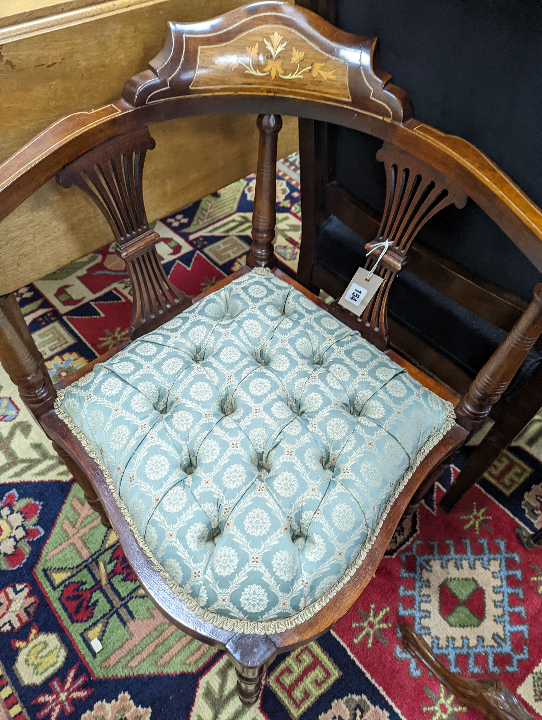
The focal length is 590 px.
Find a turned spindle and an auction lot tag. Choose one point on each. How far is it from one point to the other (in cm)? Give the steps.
Turned spindle: at (266, 194), depth ≈ 89.7 cm
Auction lot tag: at (360, 291), depth ≈ 84.7 cm
Offset across the image ≈ 20.4 cm
Depth offset = 89.7 − 84.7 = 5.0 cm
Total distance = √(offset across the image² + depth offset²) = √(20.4² + 5.0²) = 21.0 cm
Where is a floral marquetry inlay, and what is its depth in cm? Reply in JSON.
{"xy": [272, 64], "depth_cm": 74.5}
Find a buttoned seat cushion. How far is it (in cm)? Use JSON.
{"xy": [255, 448], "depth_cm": 72.8}
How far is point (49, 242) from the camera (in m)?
0.84
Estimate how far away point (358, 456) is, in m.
0.72
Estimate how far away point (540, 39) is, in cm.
61.0
